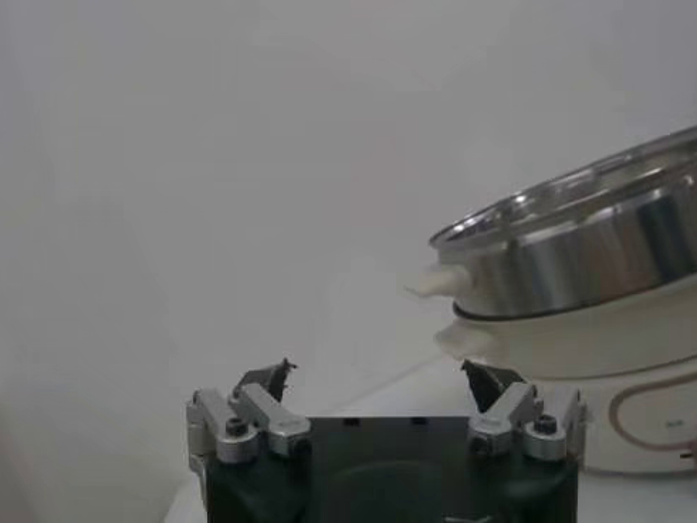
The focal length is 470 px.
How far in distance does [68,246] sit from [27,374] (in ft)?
0.594

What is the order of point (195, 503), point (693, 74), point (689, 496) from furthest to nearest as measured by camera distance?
1. point (693, 74)
2. point (195, 503)
3. point (689, 496)

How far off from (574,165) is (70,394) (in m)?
0.874

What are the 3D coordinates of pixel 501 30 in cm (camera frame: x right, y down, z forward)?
(25.6, -38.5, 78.3)

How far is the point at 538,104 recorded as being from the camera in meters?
0.801

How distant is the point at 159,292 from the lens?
65.9cm

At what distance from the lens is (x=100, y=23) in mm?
635

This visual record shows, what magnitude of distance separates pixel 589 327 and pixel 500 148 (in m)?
0.528

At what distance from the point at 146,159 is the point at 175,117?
7.2 cm

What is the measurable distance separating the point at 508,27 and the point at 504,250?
60.8cm

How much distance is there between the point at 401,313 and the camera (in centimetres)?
73.5

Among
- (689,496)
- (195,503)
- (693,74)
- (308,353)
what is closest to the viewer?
(689,496)

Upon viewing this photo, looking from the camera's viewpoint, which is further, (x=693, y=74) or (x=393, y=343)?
(x=693, y=74)

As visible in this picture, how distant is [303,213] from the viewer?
702 mm

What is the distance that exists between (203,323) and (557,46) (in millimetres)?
749

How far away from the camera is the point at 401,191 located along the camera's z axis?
0.737 meters

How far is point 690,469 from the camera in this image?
30.6 cm

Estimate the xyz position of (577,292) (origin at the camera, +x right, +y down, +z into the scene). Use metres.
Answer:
(0.154, 0.021, 0.313)

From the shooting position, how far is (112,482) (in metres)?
0.651

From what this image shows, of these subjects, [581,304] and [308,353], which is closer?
[581,304]

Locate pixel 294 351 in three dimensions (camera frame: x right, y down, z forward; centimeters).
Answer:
(-8.1, 13.5, 70.1)

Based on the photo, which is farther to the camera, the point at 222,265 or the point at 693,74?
the point at 693,74

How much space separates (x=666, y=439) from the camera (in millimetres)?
307
